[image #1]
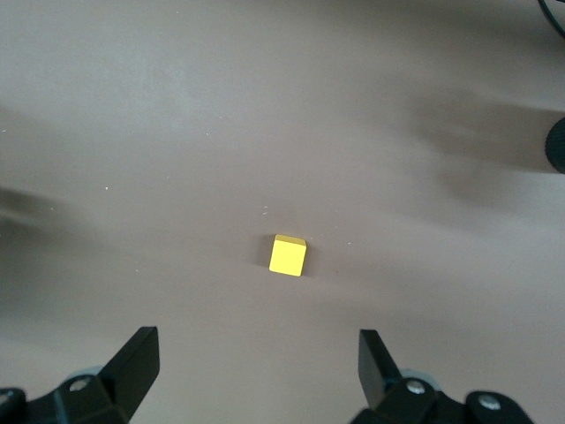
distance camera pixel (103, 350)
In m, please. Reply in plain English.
Roughly 0.602m from the viewpoint.
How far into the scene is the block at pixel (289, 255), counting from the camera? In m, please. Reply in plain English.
The camera is 0.522m from the block at pixel (289, 255).
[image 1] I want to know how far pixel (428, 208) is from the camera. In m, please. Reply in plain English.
Pixel (428, 208) sits about 0.554m away.
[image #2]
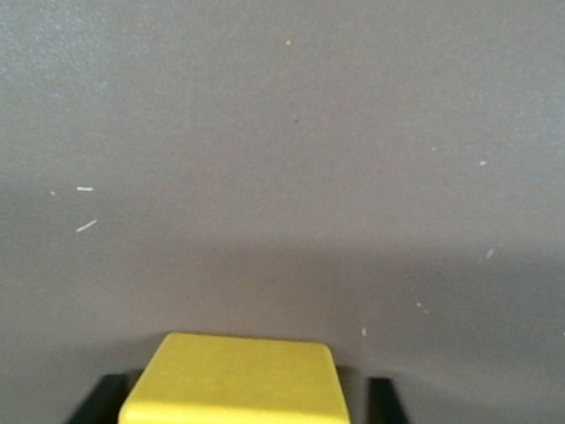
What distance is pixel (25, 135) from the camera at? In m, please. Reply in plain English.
Maybe 0.148m.
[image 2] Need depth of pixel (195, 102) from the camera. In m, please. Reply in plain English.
Around 0.148m.
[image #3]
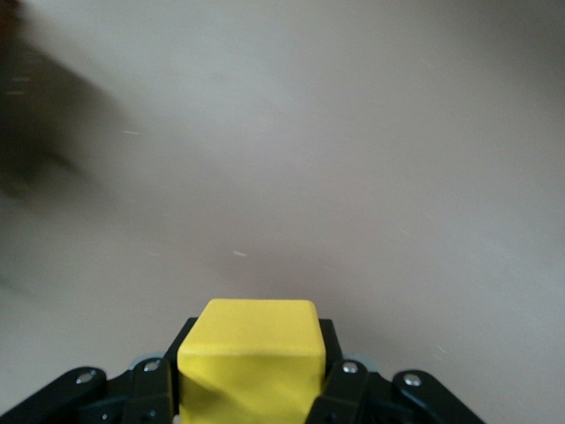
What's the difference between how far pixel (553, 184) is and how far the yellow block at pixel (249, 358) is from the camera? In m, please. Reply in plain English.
Depth difference is 0.270m.
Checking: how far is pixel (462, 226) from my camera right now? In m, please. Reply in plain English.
0.389m or so.
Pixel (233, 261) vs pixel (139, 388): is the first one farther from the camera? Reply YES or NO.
YES
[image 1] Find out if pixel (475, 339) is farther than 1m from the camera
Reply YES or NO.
NO
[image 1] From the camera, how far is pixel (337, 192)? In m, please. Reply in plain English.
Approximately 0.554m.
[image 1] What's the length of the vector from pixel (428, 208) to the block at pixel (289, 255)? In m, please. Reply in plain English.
About 0.241m apart.
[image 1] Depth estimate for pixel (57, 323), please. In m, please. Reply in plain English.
It's 0.596m away.
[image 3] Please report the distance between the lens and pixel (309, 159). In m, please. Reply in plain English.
It's about 0.387m away.
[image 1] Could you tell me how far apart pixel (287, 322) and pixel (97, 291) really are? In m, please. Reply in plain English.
My estimate is 0.332m.
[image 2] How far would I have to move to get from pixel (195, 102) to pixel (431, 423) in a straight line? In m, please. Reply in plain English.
Roughly 0.117m in a straight line.
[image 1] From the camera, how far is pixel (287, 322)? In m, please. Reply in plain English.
Roughly 0.587m from the viewpoint.
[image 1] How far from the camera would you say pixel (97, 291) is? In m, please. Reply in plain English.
I'd estimate 0.587m.
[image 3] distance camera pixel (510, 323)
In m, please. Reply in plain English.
The depth is 0.397m.
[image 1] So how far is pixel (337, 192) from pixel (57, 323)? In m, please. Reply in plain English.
approx 0.538m
